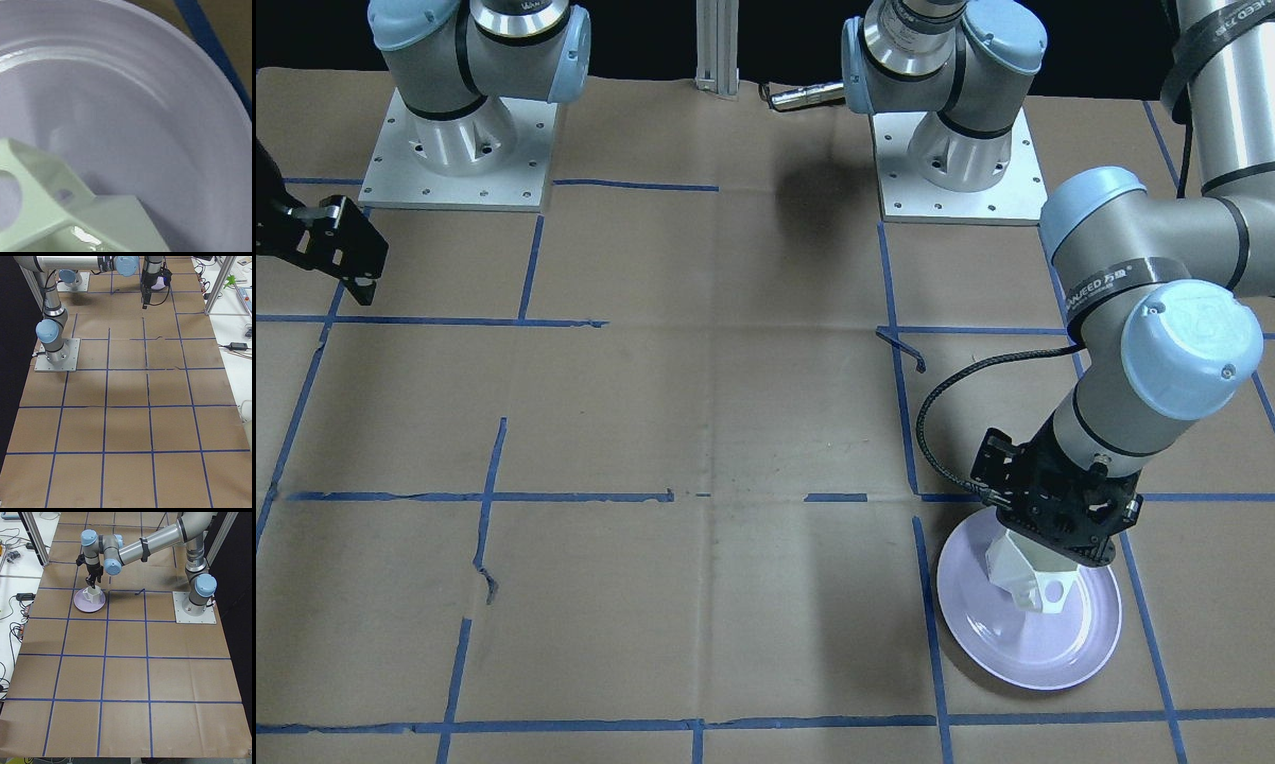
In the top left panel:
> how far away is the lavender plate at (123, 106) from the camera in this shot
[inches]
10.2 in.
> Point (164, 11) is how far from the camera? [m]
0.257 m.
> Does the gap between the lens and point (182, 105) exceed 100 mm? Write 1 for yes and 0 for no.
1
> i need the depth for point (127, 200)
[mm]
250 mm.
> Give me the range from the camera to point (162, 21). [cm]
23.6 cm.
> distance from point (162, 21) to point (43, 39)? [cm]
5.9 cm.
